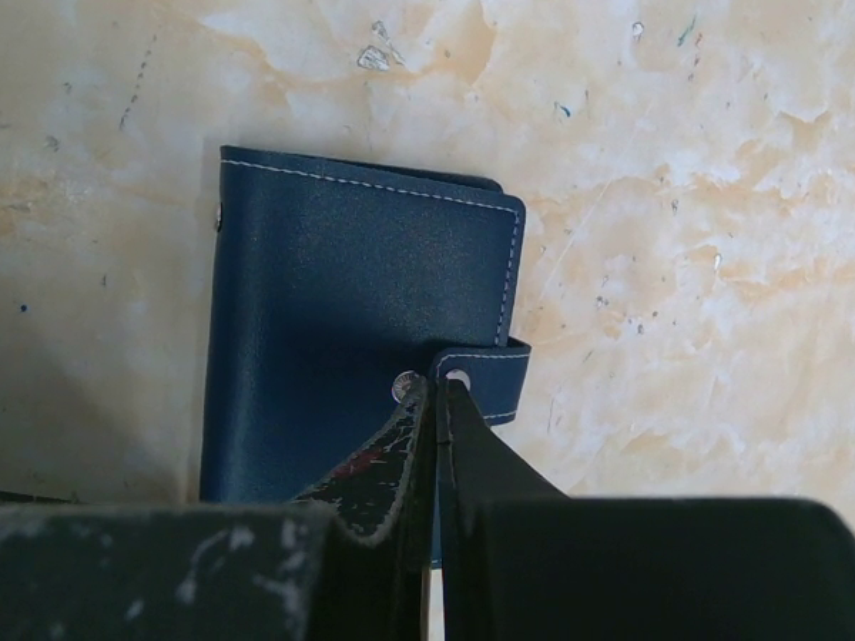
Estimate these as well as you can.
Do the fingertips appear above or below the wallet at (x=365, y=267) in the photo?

below

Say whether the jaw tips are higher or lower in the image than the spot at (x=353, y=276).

lower

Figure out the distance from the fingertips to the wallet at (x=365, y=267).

3.4 cm

